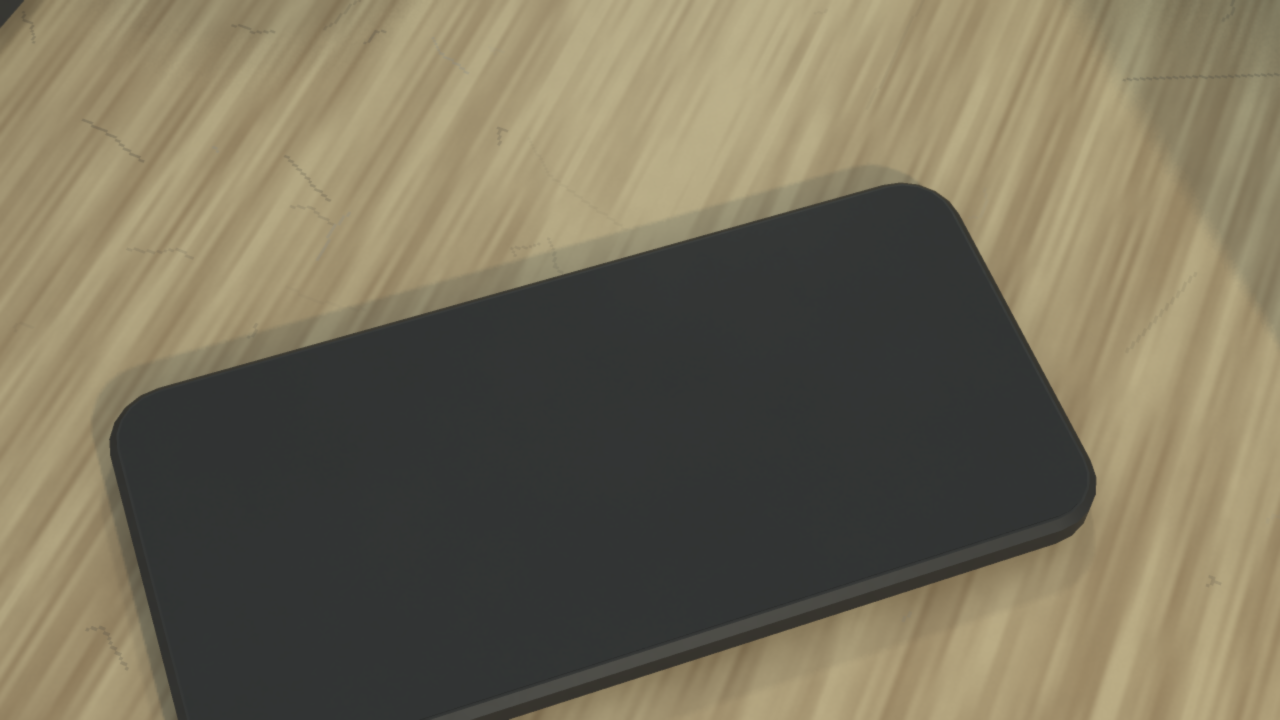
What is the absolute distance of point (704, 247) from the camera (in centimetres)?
39.0

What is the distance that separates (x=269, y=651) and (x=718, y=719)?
0.245 feet

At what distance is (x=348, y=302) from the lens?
39.2 centimetres

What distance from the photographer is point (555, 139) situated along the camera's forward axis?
41.3 centimetres

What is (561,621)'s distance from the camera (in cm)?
34.9

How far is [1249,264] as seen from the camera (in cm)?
40.1

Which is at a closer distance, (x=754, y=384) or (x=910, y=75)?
(x=754, y=384)

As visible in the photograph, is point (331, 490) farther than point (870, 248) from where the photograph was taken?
No

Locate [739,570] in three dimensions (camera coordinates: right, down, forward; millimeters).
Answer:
(17, 35, 355)

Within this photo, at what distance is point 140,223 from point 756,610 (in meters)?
0.141

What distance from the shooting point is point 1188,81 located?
1.392 feet

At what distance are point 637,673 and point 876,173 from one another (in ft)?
0.382

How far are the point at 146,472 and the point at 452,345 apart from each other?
0.189 feet

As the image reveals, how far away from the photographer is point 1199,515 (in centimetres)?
37.2

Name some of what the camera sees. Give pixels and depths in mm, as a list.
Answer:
- phone (596, 472): 364 mm

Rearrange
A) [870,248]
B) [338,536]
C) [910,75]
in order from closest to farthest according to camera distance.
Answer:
[338,536], [870,248], [910,75]

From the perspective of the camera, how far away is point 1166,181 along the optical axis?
0.411m

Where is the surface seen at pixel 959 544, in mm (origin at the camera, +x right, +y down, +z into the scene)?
(54, 31, 358)
